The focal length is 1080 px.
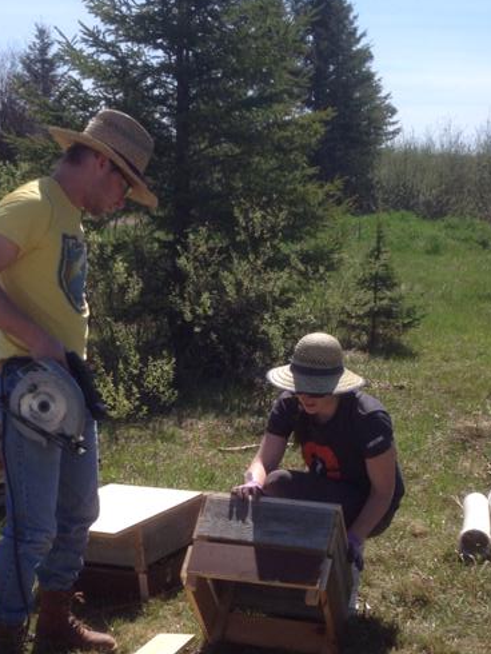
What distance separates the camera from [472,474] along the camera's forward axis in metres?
7.12

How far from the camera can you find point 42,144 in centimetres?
1010

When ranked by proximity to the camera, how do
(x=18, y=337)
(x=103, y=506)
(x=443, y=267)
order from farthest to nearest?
(x=443, y=267) → (x=103, y=506) → (x=18, y=337)

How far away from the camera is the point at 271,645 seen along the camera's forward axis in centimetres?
430

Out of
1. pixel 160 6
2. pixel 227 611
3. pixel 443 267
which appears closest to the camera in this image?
pixel 227 611

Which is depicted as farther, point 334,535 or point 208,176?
point 208,176

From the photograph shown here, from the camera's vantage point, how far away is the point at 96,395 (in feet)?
13.0

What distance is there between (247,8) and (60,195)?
6.65m

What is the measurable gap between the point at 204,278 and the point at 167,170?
3.44ft

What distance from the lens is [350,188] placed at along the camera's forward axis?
31.4 m

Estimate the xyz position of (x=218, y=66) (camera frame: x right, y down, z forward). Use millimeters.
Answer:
(-257, -2356, 10105)

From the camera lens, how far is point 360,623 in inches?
185

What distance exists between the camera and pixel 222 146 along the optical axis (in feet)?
33.7

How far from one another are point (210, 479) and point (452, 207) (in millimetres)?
26756

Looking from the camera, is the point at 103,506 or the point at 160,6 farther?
the point at 160,6

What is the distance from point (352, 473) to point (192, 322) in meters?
5.40

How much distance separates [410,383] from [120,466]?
3.64 metres

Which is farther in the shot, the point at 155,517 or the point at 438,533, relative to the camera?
the point at 438,533

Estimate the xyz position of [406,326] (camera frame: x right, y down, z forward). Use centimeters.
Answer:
(184, 0, 1255)

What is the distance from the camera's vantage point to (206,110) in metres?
9.96

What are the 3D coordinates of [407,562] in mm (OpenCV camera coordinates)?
(829, 1200, 5451)

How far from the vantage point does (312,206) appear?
34.7 ft

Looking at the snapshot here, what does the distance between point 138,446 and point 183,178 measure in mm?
3051
